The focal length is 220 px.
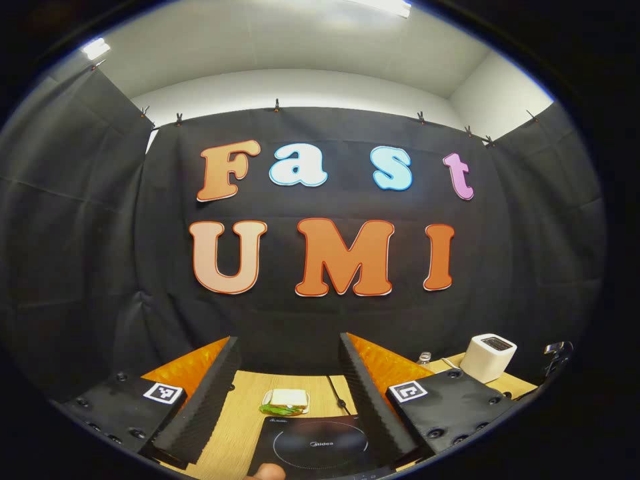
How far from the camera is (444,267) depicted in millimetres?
731

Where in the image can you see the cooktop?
(321, 445)

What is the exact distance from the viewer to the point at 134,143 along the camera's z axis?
605mm

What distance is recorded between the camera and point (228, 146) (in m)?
0.799

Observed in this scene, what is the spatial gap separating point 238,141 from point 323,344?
1003 mm

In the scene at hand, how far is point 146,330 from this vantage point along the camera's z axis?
0.554 metres

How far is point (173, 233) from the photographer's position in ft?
2.374

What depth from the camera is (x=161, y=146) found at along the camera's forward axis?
0.747 metres

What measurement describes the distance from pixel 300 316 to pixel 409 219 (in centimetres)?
56.0

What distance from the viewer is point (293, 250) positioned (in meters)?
0.723

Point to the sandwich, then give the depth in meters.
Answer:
[286,401], 0.433 meters

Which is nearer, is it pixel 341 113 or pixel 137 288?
pixel 137 288

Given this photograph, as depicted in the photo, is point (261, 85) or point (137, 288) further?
point (261, 85)

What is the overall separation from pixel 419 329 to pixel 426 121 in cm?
112.2

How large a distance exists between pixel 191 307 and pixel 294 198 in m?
0.625

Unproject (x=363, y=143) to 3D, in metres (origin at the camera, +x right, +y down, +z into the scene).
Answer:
(0.204, -0.464, 0.820)

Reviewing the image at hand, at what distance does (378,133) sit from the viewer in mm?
836

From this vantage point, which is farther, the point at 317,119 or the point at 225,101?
the point at 225,101

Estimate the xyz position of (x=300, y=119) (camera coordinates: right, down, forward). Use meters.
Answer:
(-0.065, -0.635, 0.837)

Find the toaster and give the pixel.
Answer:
(487, 357)
